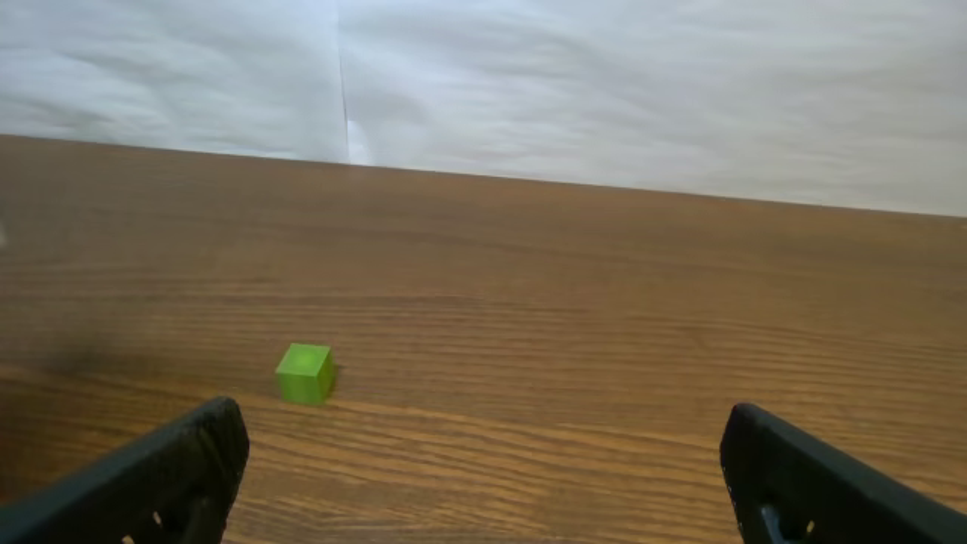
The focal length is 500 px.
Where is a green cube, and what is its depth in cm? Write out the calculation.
Pixel: (305, 374)
Endpoints: (275, 372), (335, 376)
Apparent size = √((335 − 275)² + (376 − 372)²) = 60 px
True size ≈ 3.8 cm
Distance from the camera = focal length × true size / apparent size = 500 × 3.8 / 60 = 31.7 cm
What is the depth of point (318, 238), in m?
0.486
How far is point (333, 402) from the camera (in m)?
0.316
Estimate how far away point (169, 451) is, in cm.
7.8
